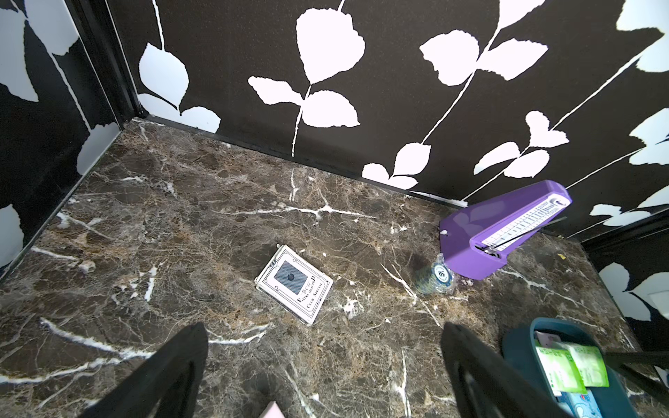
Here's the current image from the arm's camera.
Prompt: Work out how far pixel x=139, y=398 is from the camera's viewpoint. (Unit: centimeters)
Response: I'd estimate 6.2cm.

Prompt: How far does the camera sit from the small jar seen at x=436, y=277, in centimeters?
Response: Close to 37.2cm.

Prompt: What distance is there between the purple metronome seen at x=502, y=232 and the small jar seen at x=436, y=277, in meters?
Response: ~0.138m

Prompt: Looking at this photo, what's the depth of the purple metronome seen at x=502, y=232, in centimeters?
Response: I'd say 39.2cm.

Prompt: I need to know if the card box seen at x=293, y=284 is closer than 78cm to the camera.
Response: yep

